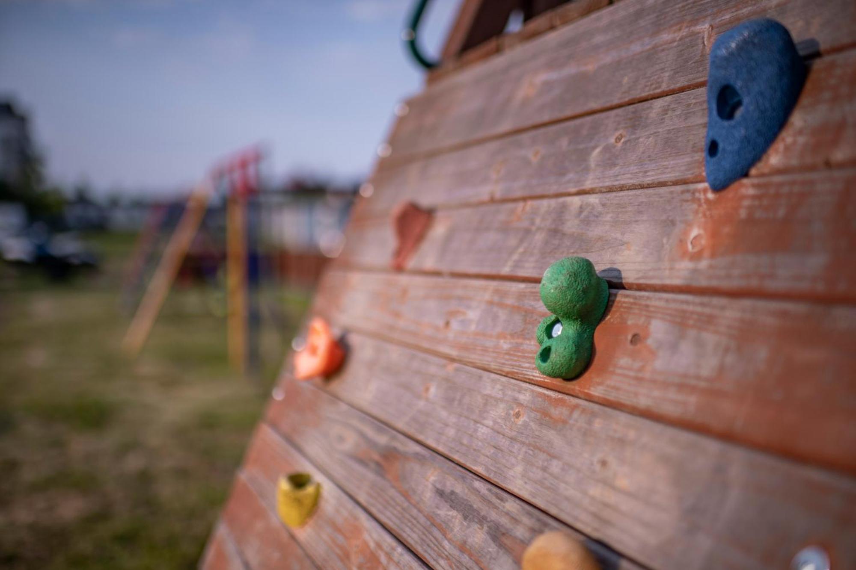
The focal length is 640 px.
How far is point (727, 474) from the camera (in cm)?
50.6
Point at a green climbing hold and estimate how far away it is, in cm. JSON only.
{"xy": [569, 317], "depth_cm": 63.8}
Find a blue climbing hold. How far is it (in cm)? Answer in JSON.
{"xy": [749, 97], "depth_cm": 56.7}
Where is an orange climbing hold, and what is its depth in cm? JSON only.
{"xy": [318, 352], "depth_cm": 98.9}
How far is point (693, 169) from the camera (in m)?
0.632
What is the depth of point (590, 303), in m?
0.633
